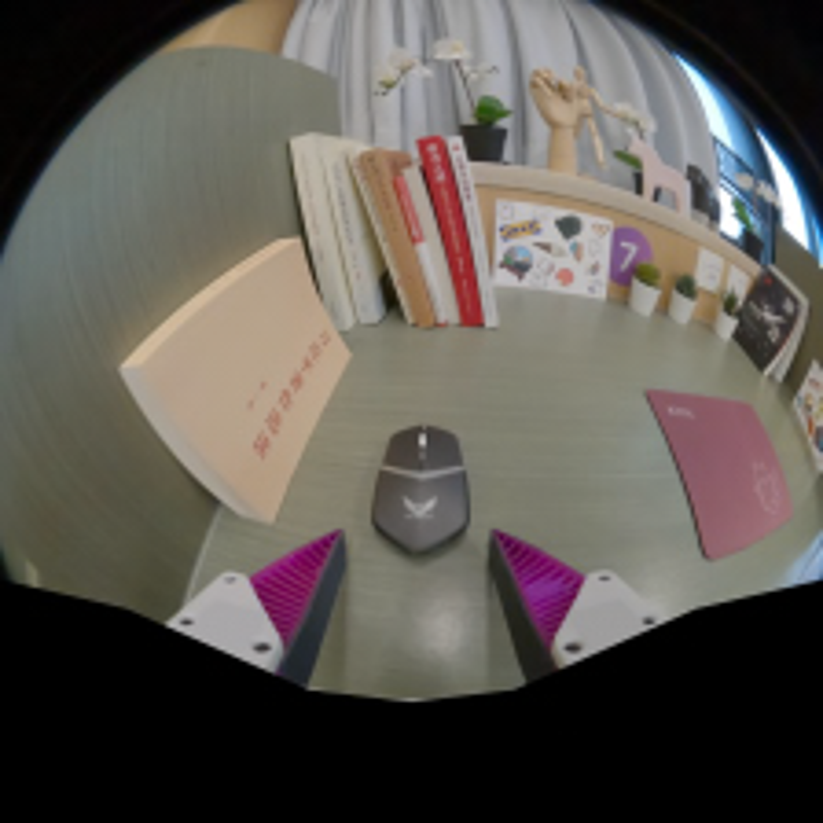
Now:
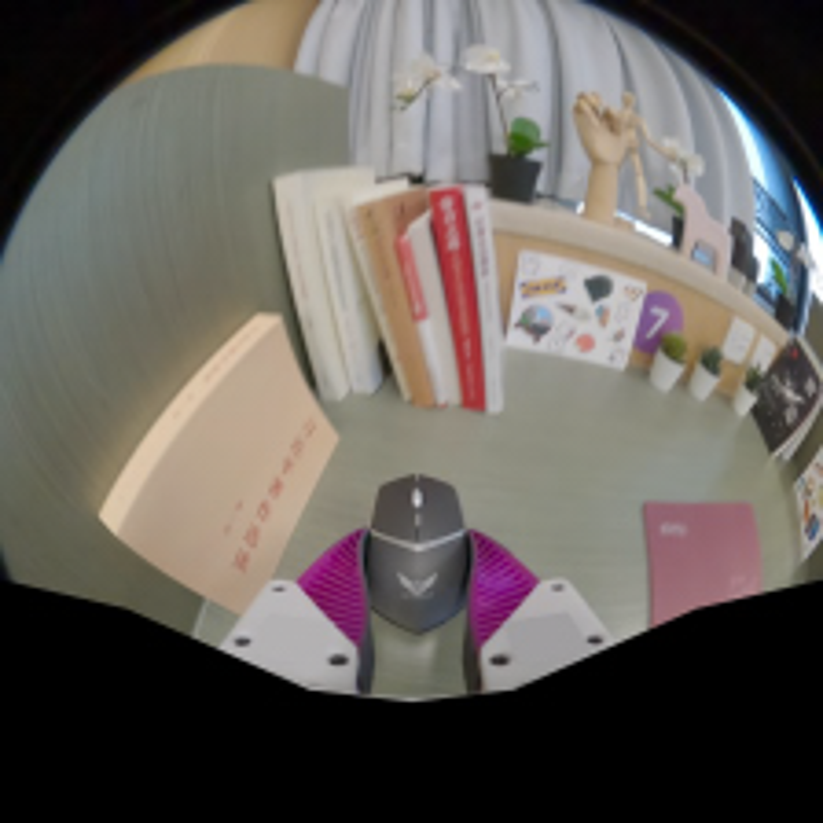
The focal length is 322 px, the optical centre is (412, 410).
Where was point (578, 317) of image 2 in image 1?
[555, 254]
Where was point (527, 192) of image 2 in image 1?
[496, 153]
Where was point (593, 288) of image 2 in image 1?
[564, 227]
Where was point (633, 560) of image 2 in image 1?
[648, 433]
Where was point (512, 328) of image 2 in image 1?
[497, 268]
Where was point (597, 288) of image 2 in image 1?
[568, 227]
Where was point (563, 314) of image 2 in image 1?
[541, 251]
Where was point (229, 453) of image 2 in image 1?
[257, 333]
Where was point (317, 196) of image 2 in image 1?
[325, 152]
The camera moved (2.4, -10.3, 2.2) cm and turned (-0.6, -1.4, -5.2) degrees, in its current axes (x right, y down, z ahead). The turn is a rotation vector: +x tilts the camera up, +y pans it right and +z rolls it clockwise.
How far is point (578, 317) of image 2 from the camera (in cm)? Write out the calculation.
Same point in image 1: (555, 254)
Lens distortion: too large to triangulate
Depth ~ 42.4 cm
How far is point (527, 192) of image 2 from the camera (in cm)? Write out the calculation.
Same point in image 1: (496, 153)
Lens distortion: too large to triangulate
Depth ~ 37.7 cm
